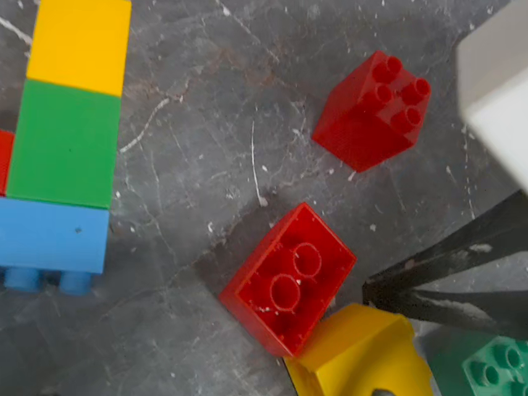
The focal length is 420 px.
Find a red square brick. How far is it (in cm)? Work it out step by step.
Location: (372, 115)
Endpoints: (336, 86), (415, 143)
Apparent size = sqrt((415 - 336)^2 + (143 - 86)^2) = 97 px
True size ≈ 4.4 cm
Distance from the camera = focal length * true size / apparent size = 420 * 4.4 / 97 = 19.1 cm
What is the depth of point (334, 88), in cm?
22.3
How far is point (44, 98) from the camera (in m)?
0.14
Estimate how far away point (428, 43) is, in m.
0.26
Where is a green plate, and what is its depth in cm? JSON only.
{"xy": [512, 372], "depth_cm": 18.6}
